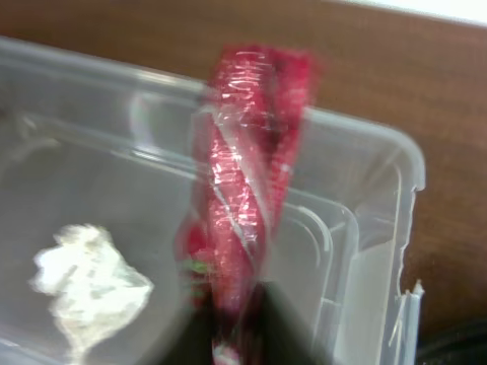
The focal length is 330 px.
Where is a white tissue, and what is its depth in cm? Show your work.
Location: (100, 290)
Endpoints: (47, 249), (118, 331)
Size in pixels = √((118 - 47)² + (331 - 249)²) = 108 px
Actual size ≈ 7.5 cm
Depth = focal length · actual size / size in pixels = 330 · 7.5 / 108 = 22.9 cm
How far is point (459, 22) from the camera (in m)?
0.345
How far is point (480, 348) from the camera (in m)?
0.218
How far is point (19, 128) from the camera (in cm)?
30.2
